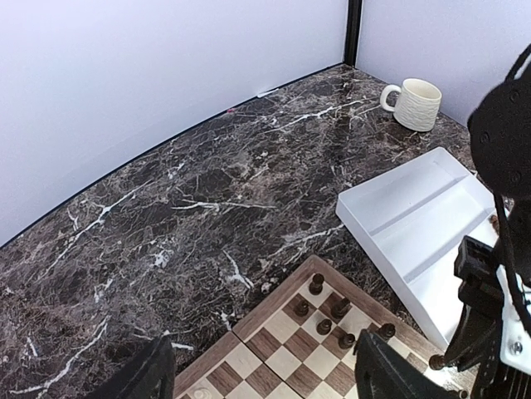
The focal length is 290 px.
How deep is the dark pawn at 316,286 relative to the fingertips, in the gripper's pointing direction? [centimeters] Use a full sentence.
The forward distance from the fingertips along the gripper's axis to the dark pawn at 316,286 is 18.7 cm.
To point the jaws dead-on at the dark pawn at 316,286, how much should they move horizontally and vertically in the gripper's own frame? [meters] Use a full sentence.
To line the gripper up with the dark pawn at 316,286 in its own frame, it should move 0.064 m to the right and 0.133 m down.
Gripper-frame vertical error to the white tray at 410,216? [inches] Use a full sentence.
The TCP, moving up or down in the gripper's own frame to center on the white tray at 410,216, needs to go 4.0 in down.
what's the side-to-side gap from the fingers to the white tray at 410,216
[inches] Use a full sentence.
For the fingers to line up with the white tray at 410,216, the hand should shift 9.3 in to the right.
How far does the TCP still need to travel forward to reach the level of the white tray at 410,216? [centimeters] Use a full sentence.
The remaining forward travel before the fingers are even with the white tray at 410,216 is 30.0 cm.
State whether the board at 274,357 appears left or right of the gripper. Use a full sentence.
Measured against the claw, the board at 274,357 lies right.
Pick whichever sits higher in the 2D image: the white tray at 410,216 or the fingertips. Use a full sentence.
In the 2D image, the white tray at 410,216 appears higher than the fingertips.
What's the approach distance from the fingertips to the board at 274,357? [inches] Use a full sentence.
Along the gripper's pointing direction, the board at 274,357 lies ahead of the fingertips by 4.9 in.
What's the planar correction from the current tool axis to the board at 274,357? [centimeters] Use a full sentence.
The in-plane displacement from the gripper axis to the board at 274,357 amounts to 1.4 cm to the right and 18.3 cm down.
